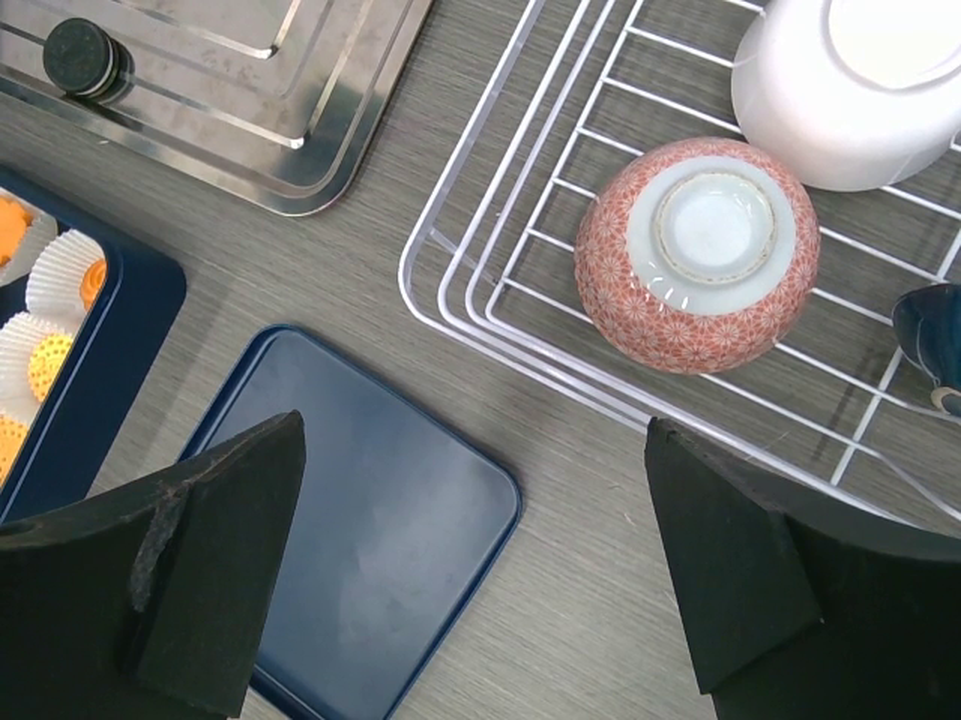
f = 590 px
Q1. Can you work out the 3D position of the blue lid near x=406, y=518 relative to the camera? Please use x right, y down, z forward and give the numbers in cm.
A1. -4.3, 9.0, 33.1

